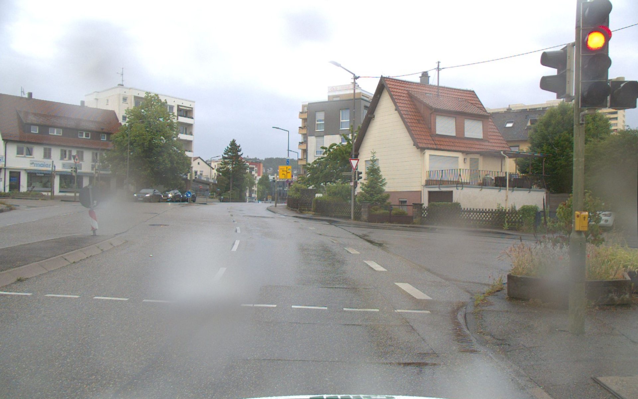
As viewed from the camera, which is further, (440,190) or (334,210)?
(334,210)

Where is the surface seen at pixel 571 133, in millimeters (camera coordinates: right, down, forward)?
(18319, -4439, 39705)

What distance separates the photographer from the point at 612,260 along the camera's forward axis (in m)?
7.54

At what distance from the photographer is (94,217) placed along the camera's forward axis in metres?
14.5

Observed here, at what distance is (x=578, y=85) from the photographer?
19.7 feet

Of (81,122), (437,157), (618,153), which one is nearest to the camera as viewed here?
(618,153)

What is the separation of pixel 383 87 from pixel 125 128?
1841 inches

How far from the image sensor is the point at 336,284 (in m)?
9.22

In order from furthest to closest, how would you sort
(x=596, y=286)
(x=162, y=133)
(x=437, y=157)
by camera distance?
(x=162, y=133), (x=437, y=157), (x=596, y=286)

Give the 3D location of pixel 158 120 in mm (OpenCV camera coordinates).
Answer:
(-22910, -10015, 74233)

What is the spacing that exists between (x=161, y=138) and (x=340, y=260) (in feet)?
208

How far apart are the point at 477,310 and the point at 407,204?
27.8 metres

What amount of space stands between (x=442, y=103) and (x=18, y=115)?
198ft

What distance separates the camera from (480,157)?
35204 mm

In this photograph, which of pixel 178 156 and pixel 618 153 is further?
pixel 178 156

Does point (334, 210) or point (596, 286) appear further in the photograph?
point (334, 210)

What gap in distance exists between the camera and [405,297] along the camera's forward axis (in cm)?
824

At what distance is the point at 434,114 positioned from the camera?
34.2 metres

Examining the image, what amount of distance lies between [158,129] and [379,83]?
143 feet

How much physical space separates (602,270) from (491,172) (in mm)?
29994

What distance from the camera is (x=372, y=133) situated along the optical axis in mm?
37817

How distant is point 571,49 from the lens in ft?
19.7

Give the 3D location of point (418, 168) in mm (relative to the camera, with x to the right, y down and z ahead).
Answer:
(5852, -1643, 33336)
